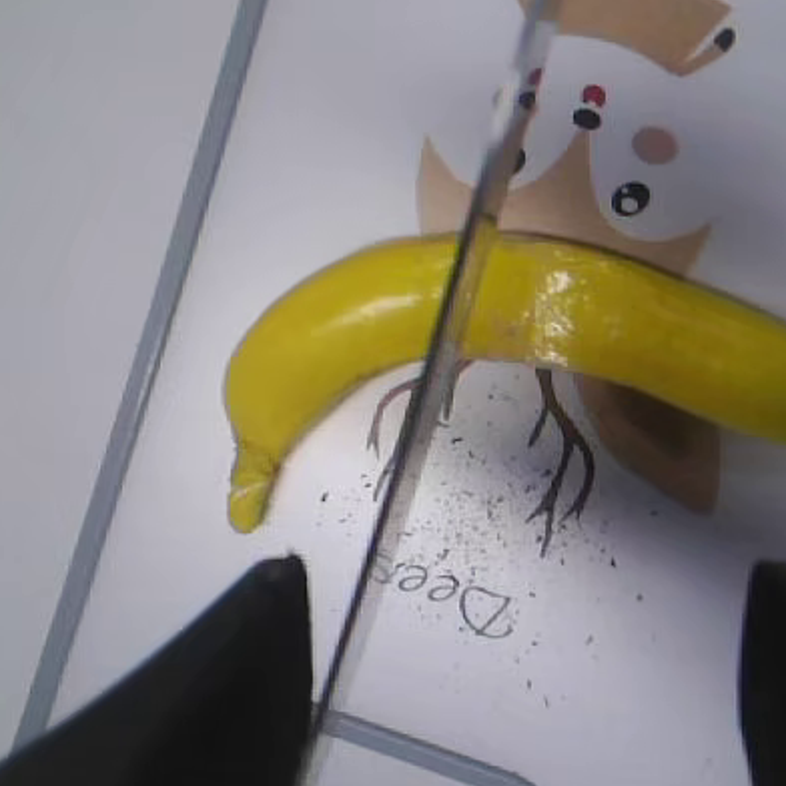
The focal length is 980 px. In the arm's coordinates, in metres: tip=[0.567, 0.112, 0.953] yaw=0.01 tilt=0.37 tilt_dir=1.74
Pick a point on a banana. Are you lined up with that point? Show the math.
Banana: at (568, 305)
Spot straight below the gripper: (553, 486)
Offset right in the picture: about 0.004 m
Offset up in the picture: about 0.052 m
Picture right, in the arm's axes = (cos(yaw), sin(yaw)) = (cos(0.01), sin(0.01)) = (1.000, 0.010)
Picture up, in the arm's axes = (-sin(yaw), cos(yaw)) = (-0.010, 1.000)
Move = offset right * picture right + offset up * picture up = 0.004 * (1.000, 0.010) + 0.052 * (-0.010, 1.000) = (0.003, 0.052) m
Target = tip + move = (0.567, 0.112) + (0.003, 0.052) = (0.570, 0.164) m
Distance to move = sqrt(0.003^2 + 0.052^2) = 0.052 m
Lined up (within 0.02 m)? 0.052 >= 0.02, so no
